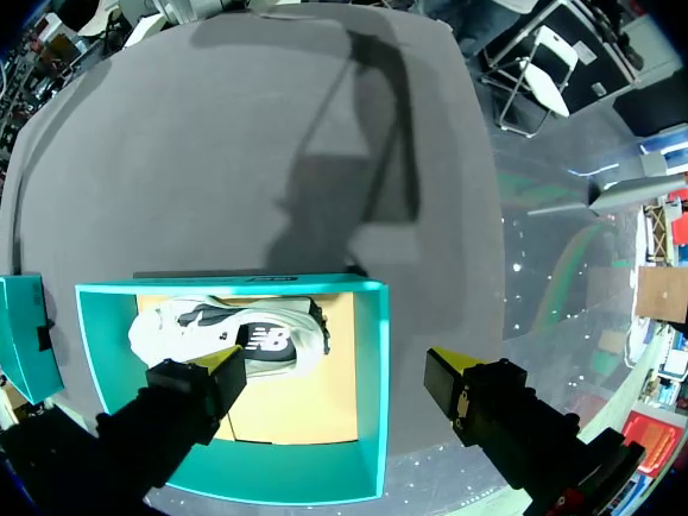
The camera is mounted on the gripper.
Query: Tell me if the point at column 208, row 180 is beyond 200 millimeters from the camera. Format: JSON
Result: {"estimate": true}
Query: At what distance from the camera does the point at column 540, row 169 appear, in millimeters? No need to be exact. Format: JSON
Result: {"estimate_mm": 1323}
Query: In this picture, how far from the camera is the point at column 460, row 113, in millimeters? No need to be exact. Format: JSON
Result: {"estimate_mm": 390}
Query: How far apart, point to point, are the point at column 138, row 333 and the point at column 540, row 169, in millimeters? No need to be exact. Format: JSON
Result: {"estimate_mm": 2137}
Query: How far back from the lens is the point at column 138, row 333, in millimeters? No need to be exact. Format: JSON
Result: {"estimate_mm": 243}
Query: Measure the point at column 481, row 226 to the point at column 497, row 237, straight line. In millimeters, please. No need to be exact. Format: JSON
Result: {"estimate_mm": 42}
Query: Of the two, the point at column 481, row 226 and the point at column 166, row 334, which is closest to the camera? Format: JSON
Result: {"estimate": "point at column 166, row 334"}
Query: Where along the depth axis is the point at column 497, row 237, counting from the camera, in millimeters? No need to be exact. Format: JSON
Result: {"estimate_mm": 395}
